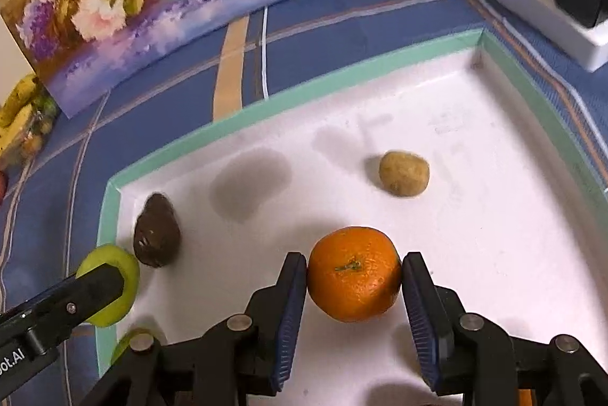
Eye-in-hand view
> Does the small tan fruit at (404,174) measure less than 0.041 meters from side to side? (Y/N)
Y
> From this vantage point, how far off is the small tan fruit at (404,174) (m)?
0.157 meters
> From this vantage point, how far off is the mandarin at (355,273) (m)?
0.110 meters
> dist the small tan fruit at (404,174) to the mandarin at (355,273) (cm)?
6.4 centimeters
